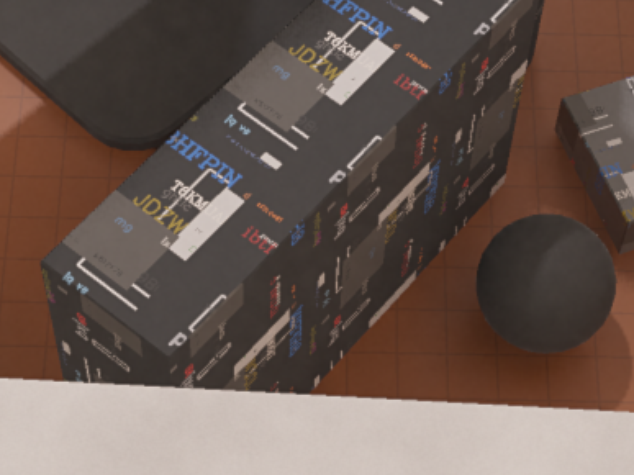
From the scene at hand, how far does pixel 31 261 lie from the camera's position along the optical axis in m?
0.88

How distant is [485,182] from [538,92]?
0.241ft

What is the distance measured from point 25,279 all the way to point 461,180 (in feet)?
0.64

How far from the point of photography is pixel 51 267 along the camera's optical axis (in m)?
0.70

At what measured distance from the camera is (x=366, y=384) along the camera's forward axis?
850 mm

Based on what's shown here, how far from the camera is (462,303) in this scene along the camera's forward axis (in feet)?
2.86

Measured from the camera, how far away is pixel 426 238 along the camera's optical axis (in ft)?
2.80

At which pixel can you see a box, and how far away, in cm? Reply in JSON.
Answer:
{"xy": [308, 177], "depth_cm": 72.3}

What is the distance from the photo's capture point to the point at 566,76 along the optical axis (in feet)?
3.06

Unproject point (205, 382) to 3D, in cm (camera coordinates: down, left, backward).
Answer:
(5.3, 4.1, -72.9)

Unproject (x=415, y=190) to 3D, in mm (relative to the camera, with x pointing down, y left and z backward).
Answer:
(-19, -40, -800)

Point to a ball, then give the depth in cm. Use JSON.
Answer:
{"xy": [546, 284], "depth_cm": 81.3}

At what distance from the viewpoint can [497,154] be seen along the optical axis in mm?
866

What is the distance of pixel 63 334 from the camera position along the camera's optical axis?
2.441 ft
